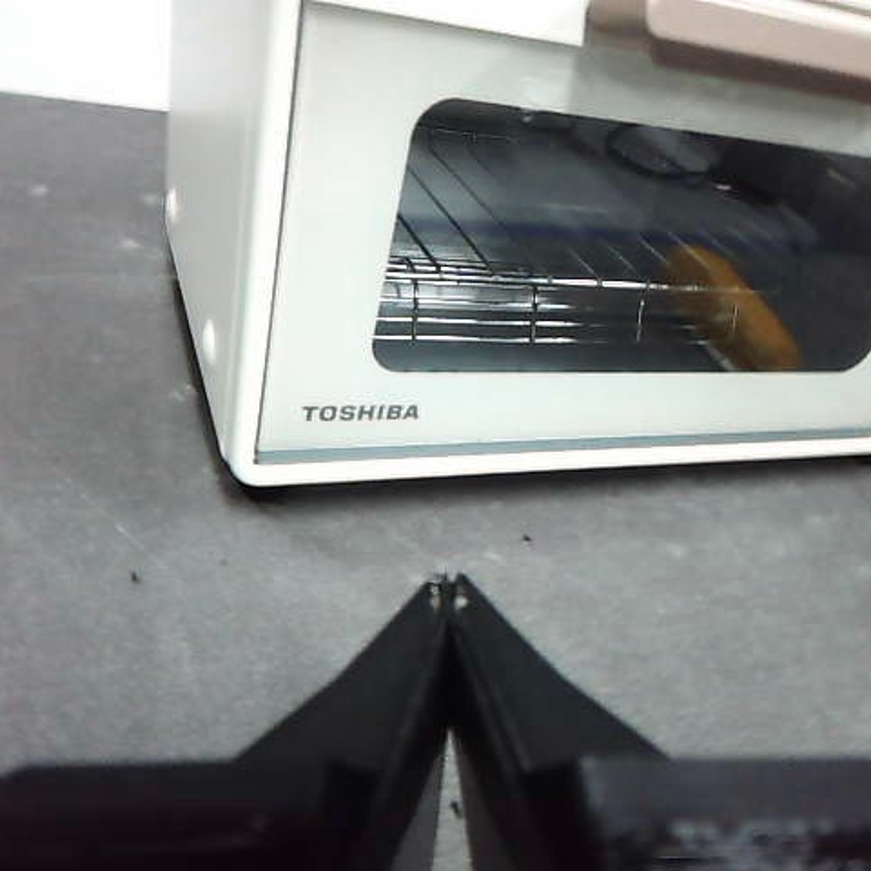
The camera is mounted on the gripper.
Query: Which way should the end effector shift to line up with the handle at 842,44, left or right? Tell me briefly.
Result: Confirmed: right.
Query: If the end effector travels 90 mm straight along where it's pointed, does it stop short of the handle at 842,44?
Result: Yep.
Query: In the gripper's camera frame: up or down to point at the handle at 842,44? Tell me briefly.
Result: Up.
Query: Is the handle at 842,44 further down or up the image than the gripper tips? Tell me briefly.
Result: The handle at 842,44 is further up in the image.
